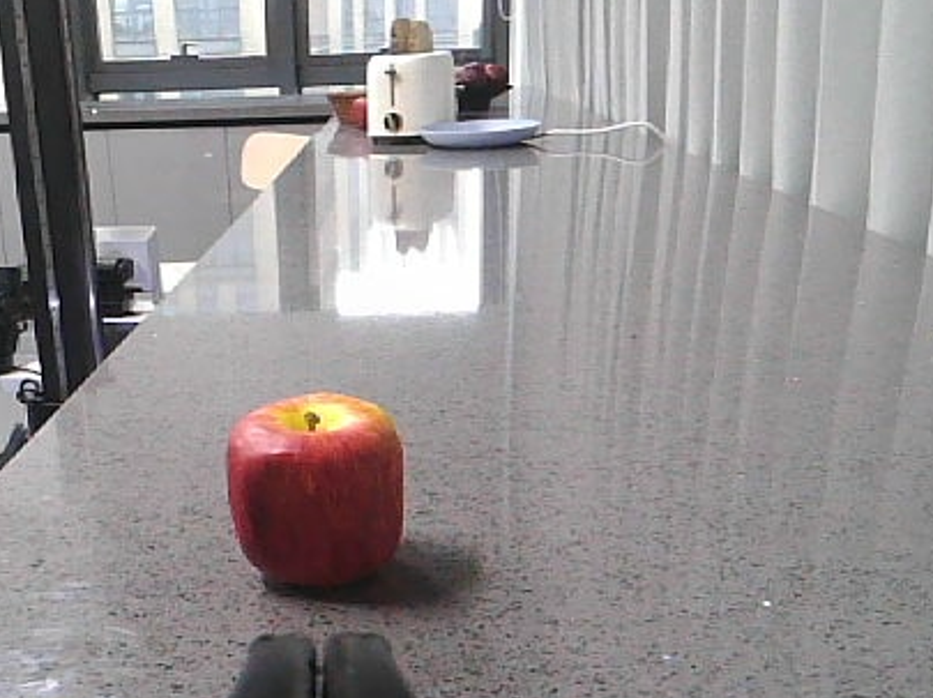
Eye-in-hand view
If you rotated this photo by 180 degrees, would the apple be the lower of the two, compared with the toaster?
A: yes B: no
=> B
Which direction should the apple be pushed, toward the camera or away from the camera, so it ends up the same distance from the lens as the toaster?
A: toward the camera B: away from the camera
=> B
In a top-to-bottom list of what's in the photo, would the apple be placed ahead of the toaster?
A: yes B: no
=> B
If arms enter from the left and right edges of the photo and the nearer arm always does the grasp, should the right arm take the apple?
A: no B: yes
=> A
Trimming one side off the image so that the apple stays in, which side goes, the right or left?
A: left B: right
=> B
